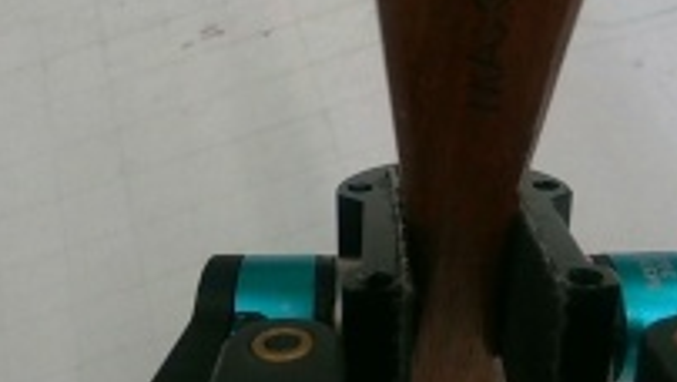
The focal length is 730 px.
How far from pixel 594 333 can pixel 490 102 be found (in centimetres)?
2.7

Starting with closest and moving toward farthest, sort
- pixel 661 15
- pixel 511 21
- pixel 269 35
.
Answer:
1. pixel 511 21
2. pixel 661 15
3. pixel 269 35

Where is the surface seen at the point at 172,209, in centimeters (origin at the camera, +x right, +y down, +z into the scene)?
(-5.3, 0.6, 23.5)

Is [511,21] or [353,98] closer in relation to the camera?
[511,21]

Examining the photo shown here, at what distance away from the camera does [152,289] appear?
225 mm

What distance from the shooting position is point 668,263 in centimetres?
8.4

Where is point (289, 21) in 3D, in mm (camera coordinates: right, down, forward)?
(-17, -60, 258)

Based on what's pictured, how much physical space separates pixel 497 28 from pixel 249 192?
0.175 metres

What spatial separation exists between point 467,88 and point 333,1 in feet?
0.652

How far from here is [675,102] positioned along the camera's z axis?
221 mm

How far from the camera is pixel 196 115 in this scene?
249mm

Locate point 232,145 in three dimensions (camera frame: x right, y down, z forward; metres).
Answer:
(-0.034, -0.015, 0.241)

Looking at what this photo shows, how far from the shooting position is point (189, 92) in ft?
0.831

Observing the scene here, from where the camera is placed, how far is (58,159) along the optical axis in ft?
0.823

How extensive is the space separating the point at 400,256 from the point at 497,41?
0.090ft

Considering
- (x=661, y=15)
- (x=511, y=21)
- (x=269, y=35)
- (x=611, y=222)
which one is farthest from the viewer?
(x=269, y=35)

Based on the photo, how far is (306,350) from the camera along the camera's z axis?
0.068 m

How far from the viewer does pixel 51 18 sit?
278 mm

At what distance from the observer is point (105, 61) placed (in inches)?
10.44

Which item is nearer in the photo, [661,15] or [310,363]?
[310,363]

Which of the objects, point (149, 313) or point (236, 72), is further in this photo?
point (236, 72)

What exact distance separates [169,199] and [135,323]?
0.134 feet

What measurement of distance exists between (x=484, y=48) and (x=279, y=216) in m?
0.167
